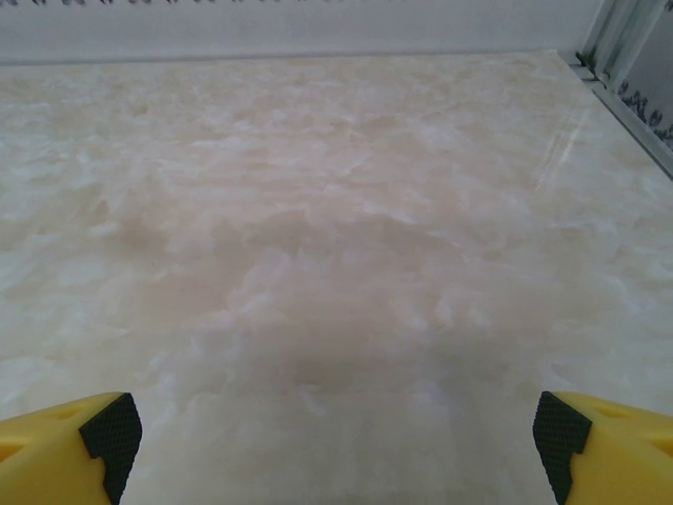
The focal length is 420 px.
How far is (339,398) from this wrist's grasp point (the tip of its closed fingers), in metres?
0.087

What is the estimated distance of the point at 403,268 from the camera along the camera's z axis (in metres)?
0.223

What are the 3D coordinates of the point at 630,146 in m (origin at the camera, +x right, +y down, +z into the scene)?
(0.214, -0.080, 0.298)

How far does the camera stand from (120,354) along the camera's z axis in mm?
189

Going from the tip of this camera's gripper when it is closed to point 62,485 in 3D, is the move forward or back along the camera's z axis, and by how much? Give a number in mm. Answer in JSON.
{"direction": "back", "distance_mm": 23}

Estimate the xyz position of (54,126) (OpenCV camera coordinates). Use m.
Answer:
(-0.213, -0.098, 0.308)

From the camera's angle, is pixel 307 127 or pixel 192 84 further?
pixel 192 84

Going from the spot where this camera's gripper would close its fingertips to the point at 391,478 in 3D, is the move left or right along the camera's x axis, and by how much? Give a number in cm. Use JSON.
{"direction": "right", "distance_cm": 2.0}

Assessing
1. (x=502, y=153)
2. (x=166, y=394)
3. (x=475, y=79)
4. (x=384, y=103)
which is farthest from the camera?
(x=475, y=79)

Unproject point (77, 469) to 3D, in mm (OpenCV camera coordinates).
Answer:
(-47, 38, 74)

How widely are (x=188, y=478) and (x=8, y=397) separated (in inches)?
3.54

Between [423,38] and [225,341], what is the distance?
0.369 meters

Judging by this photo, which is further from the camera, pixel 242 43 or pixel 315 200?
pixel 242 43

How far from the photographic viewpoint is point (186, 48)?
1.297 feet

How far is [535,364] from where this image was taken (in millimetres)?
187

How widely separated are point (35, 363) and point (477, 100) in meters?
0.344

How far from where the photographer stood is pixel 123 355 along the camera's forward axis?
0.189 meters

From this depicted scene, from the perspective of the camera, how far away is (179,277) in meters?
0.218

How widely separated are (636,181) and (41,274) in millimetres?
366

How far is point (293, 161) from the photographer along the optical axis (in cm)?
28.2

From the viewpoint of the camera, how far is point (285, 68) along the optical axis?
0.369 m

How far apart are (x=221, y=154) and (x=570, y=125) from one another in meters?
0.263

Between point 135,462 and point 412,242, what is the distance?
168mm

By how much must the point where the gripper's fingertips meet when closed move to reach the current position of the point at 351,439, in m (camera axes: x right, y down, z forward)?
(0.005, 0.038, 0.073)

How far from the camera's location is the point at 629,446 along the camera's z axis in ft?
0.217

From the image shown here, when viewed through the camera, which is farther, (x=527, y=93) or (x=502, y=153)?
(x=527, y=93)

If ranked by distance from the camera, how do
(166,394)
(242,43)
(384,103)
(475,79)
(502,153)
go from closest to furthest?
(166,394), (502,153), (384,103), (475,79), (242,43)
